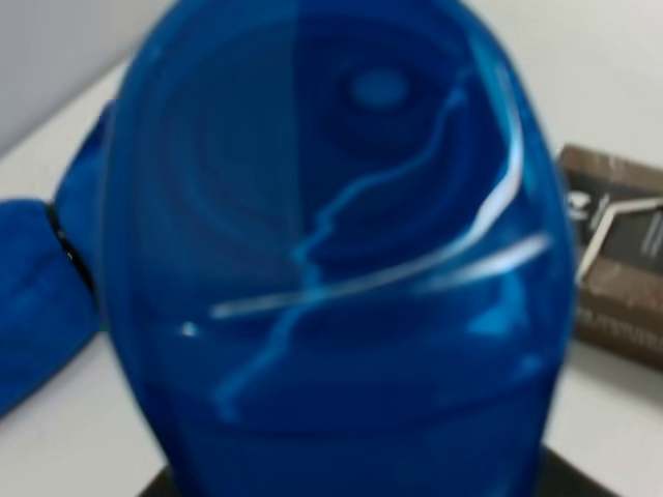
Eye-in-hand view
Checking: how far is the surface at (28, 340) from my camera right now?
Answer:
11.9 inches from the camera.
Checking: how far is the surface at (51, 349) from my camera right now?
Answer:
11.9 inches from the camera.
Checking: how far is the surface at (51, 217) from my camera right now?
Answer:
13.1 inches from the camera.
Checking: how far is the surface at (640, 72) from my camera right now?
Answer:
14.5 inches from the camera.
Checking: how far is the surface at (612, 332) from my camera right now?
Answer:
10.2 inches from the camera.
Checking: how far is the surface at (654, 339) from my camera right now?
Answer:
9.8 inches from the camera.
